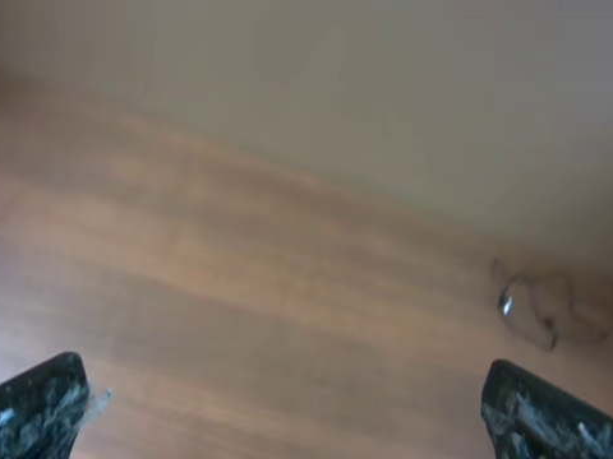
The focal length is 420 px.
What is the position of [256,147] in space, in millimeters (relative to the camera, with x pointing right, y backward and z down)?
(-99, -812, -161)

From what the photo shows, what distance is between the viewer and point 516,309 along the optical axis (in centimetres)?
73.1

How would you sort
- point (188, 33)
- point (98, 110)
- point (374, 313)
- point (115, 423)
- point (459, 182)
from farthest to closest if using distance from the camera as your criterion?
1. point (459, 182)
2. point (98, 110)
3. point (188, 33)
4. point (374, 313)
5. point (115, 423)

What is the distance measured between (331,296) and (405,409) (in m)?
0.174

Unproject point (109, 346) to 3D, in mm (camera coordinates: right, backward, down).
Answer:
(-201, -412, 119)

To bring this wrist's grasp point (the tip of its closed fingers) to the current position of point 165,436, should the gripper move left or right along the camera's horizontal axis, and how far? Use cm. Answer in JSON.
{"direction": "left", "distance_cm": 12.3}

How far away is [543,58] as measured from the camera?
2.312 feet

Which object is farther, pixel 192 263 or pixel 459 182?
pixel 459 182

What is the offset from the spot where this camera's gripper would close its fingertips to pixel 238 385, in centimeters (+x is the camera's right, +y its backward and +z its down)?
(-6.7, -33.6, 13.0)

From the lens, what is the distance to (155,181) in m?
0.641

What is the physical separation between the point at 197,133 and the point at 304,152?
211 millimetres

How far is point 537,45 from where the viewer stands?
2.277ft

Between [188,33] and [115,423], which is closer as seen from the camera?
[115,423]

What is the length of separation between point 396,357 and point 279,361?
0.540 ft

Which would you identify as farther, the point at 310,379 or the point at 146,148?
the point at 146,148

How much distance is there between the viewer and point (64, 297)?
1.424ft

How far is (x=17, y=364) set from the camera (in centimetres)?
36.6

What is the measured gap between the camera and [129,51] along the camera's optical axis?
2.324 ft

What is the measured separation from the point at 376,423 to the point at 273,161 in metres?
0.523

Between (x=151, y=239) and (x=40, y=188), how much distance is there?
0.167 m

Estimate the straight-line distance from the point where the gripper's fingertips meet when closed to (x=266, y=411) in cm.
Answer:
36.3

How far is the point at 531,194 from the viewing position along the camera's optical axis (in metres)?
0.861

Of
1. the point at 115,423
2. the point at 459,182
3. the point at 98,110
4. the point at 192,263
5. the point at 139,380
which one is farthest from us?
the point at 459,182

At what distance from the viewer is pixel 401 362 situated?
54.0 centimetres

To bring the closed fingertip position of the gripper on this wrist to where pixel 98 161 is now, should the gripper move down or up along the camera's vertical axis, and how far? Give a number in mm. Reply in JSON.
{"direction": "up", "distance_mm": 140}

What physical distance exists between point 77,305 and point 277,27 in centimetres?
52.5

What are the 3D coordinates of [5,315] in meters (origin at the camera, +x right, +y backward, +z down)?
(-0.298, -0.396, 0.086)
